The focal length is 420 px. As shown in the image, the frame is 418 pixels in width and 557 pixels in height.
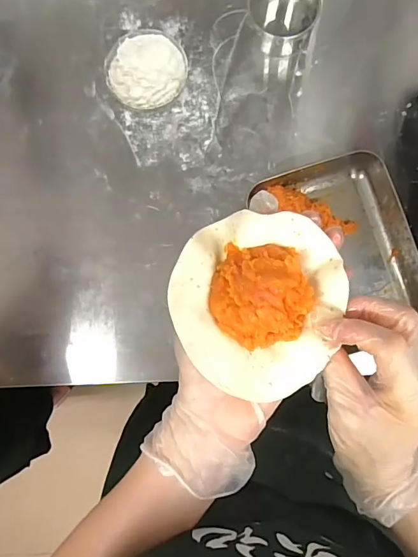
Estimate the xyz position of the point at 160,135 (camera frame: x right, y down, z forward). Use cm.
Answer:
(-7.1, -20.9, 60.8)

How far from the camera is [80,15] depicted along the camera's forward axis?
0.617 metres

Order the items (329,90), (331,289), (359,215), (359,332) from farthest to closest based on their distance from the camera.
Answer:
(329,90) → (359,215) → (331,289) → (359,332)

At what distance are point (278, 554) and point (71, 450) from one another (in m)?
1.335

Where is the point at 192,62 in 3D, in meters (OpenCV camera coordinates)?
(-0.025, -0.320, 0.614)

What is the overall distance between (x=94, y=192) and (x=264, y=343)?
42.2 centimetres

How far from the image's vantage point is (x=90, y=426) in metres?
1.417

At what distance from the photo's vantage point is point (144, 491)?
0.284 metres

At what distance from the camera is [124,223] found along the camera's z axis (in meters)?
0.592

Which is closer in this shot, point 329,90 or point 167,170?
point 167,170

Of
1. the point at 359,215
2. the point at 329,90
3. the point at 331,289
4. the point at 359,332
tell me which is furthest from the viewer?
the point at 329,90

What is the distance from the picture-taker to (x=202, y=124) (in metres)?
0.607

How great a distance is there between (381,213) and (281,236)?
0.362 m

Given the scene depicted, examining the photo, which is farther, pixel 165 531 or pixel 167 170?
pixel 167 170

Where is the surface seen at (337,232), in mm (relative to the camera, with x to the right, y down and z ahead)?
(85, -31, 275)

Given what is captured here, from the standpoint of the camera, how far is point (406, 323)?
25.4cm

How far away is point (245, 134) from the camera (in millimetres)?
604

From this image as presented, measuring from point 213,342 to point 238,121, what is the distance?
43.3cm

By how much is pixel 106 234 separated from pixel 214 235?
0.335 metres

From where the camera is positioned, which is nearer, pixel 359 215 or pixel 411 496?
pixel 411 496

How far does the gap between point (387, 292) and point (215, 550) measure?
43.1cm

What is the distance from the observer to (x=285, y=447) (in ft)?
1.701

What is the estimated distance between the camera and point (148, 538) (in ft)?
0.916
